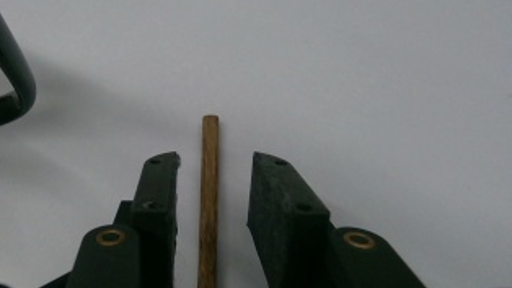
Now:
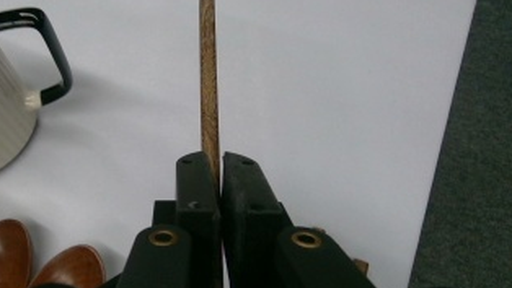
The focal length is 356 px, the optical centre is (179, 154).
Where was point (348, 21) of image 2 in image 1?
[460, 10]
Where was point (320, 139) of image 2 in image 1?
[437, 204]
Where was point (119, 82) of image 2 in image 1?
[114, 86]
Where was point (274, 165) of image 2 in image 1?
hidden
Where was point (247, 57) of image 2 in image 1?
[310, 58]
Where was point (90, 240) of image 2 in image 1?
out of view
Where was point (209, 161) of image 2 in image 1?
on the gripper
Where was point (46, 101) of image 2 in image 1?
out of view
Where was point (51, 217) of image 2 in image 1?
out of view
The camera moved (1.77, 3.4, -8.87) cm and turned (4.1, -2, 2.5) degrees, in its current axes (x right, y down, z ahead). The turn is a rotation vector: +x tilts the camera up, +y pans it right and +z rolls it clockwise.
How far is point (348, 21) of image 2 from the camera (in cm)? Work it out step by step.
Same point in image 1: (460, 10)
Lens distortion: small
With the camera's turn undone = (460, 10) rotated by (-4.1, 2, -2.5) degrees = (467, 23)
Shift in x = 467 - 348 = 119 px
Pixels from centre = 467 - 179 = 288 px
Depth = (focal length * move right - pixels from centre * move ahead) / shift = (356 * 1.77 - 288 * (-8.87)) / 119 = (630.12 - (-2554.56)) / 119 = 3184.68 / 119 = 26.8 cm
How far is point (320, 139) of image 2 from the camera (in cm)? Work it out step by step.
Same point in image 1: (437, 204)
Lens distortion: small
With the camera's turn undone = (437, 204) rotated by (-4.1, 2, -2.5) degrees = (462, 220)
Shift in x = 462 - 320 = 142 px
Pixels from centre = 462 - 179 = 283 px
Depth = (focal length * move right - pixels from centre * move ahead) / shift = (356 * 1.77 - 283 * (-8.87)) / 142 = (630.12 - (-2510.21)) / 142 = 3140.33 / 142 = 22.1 cm
